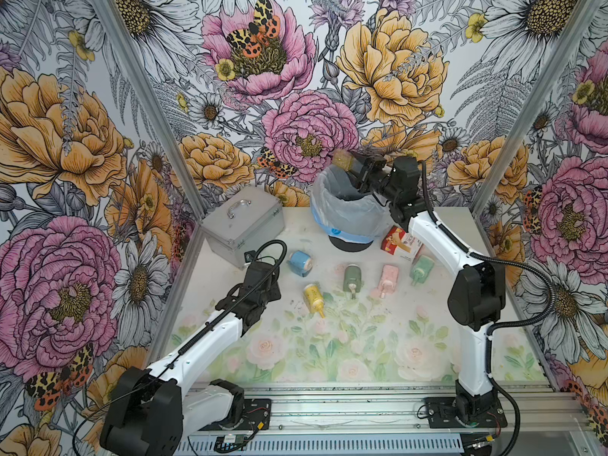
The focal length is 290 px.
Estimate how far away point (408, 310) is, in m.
0.954
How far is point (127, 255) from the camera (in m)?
0.818
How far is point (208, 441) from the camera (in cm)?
71.9
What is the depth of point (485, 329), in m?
0.584
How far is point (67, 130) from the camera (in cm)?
62.7
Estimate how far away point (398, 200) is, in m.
0.714
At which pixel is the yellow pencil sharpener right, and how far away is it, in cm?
(314, 299), 88.2 cm
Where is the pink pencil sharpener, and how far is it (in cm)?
(387, 284), 93.8 cm
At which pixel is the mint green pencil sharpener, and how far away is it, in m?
(420, 271), 0.961 m
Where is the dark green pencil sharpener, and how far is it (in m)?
(353, 282), 0.928 m
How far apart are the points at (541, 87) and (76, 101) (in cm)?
123.5
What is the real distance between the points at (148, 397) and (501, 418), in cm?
81.9
